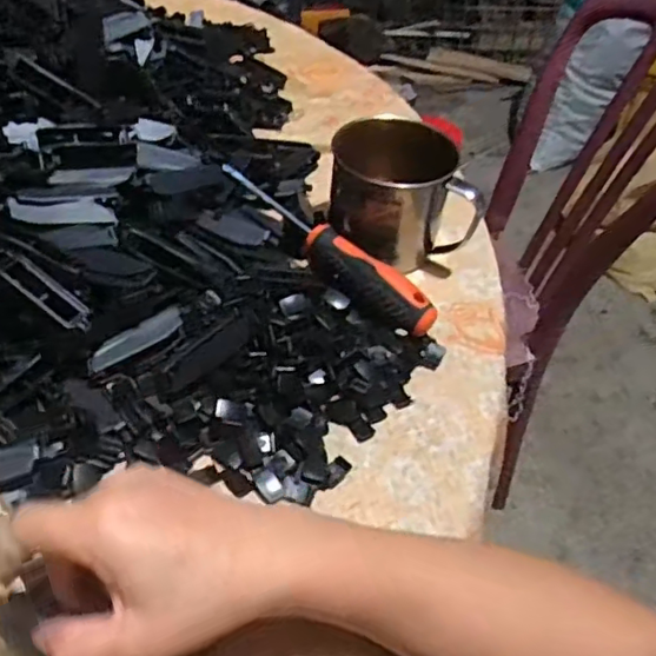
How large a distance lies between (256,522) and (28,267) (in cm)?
21.2

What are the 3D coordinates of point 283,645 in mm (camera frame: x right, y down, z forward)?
(-23, 158, 345)

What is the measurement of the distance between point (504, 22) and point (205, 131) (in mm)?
1543

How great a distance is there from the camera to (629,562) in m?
1.21

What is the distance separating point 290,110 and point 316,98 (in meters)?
0.05

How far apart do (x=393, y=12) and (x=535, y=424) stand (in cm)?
136.4

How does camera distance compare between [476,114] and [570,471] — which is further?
[476,114]

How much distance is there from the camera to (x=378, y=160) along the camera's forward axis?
1.618ft

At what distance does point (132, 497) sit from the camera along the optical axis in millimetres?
287

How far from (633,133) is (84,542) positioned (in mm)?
725

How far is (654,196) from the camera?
2.295 ft

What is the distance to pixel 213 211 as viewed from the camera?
52.3 cm

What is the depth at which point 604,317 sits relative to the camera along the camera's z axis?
1.45m

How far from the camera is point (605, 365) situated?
132.7cm

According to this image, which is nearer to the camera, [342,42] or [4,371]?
[4,371]

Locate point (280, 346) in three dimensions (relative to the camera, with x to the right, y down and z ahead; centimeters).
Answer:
(-3.1, 1.2, 44.6)

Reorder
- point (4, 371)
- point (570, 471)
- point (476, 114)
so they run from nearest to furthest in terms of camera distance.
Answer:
point (4, 371) < point (570, 471) < point (476, 114)

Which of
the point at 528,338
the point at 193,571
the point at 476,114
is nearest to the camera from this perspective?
the point at 193,571

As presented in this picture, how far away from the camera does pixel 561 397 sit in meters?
1.34

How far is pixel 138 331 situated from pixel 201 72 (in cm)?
31.5

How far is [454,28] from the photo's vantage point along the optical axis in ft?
6.33

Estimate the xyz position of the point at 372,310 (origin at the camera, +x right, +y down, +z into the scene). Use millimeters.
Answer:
(31, -13, 481)

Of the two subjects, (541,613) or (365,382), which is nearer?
(541,613)
